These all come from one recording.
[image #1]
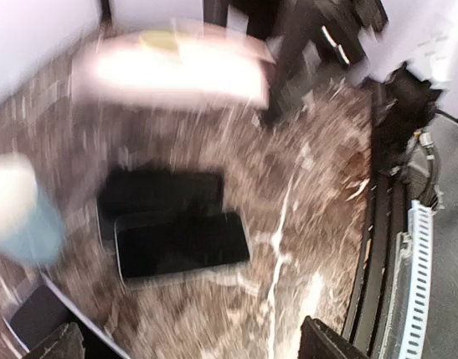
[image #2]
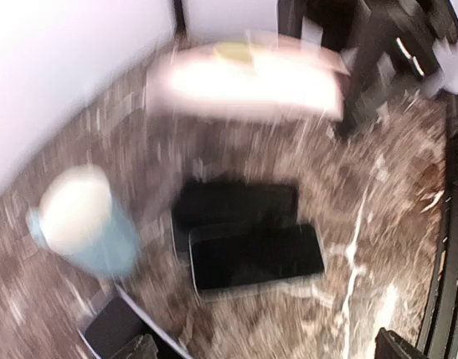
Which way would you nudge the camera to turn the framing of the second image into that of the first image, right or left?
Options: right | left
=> right
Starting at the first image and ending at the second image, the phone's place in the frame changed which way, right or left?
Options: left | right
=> right
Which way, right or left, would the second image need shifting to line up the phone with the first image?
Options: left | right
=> left
